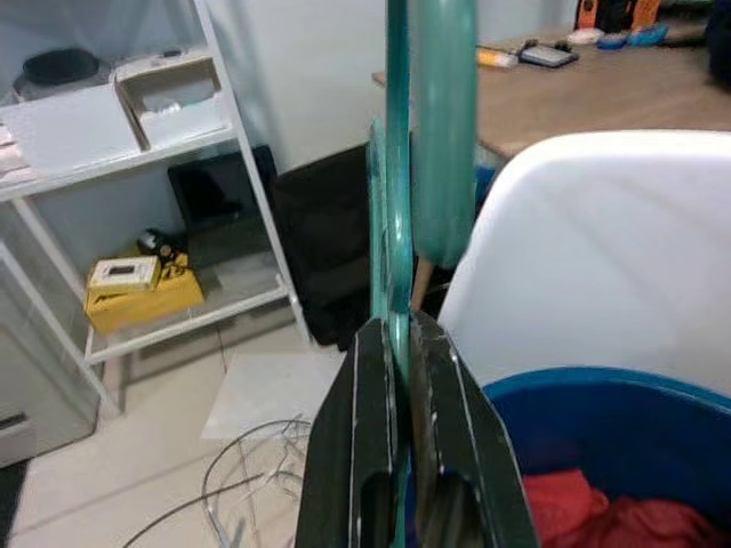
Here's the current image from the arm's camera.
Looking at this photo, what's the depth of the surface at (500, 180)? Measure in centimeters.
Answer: 41.5 centimeters
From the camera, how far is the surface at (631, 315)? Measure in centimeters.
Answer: 42.4 centimeters
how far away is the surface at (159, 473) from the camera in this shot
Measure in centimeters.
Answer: 100.5 centimeters
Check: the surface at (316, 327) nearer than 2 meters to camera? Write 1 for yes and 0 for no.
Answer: 1
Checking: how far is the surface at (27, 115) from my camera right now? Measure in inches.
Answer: 32.1 inches
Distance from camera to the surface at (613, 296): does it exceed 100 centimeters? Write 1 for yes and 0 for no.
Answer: 0
